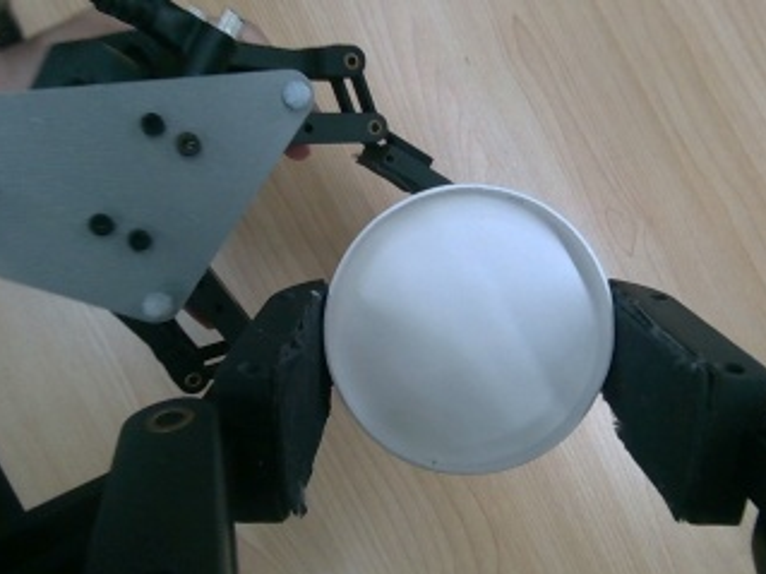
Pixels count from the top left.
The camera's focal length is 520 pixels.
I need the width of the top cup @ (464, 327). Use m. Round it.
0.05 meters.
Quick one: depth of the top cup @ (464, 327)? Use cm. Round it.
9 centimeters.
